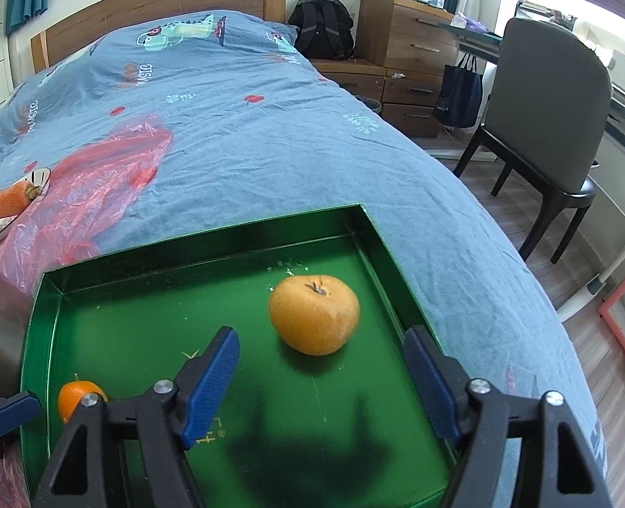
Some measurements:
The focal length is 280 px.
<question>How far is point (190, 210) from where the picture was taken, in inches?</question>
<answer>approx. 10.1 inches</answer>
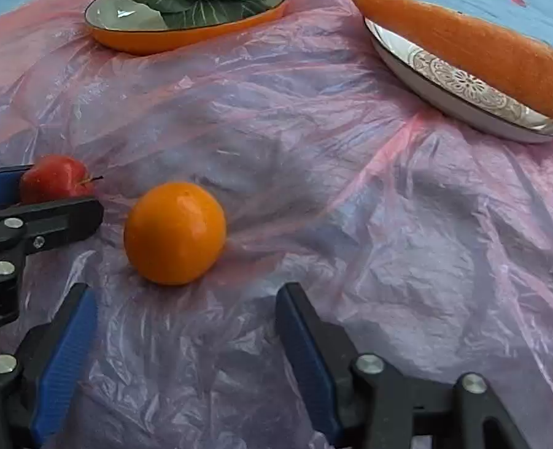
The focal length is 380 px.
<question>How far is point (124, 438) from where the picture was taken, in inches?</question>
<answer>approx. 4.0 inches</answer>
